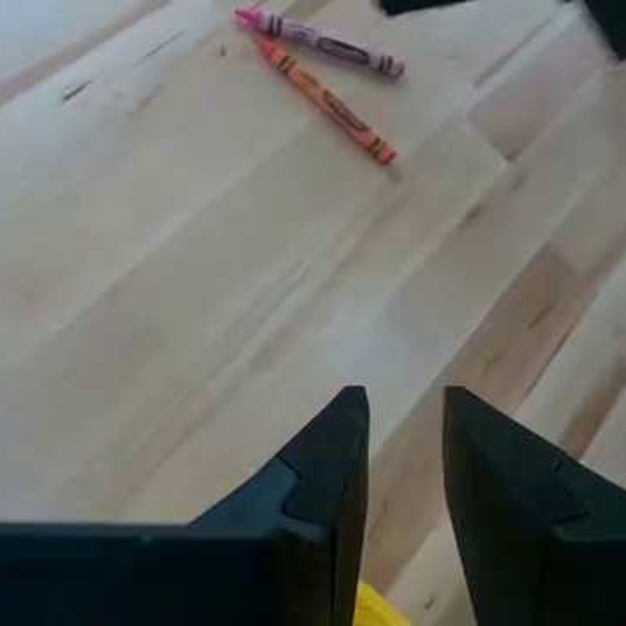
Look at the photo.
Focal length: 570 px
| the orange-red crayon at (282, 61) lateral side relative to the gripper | Left. |
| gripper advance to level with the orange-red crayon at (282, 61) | 21.6 cm. |
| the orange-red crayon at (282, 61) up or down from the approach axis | Up. |
